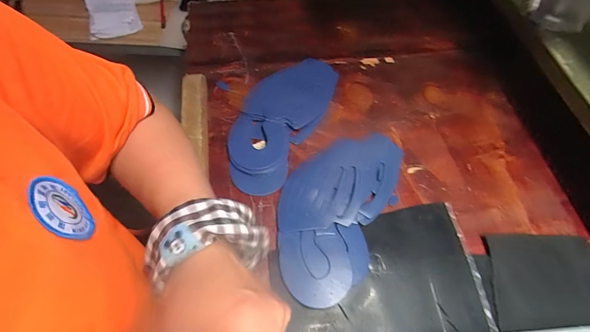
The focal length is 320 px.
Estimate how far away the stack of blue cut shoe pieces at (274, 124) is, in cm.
47.1
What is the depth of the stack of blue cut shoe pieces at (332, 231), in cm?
40.7
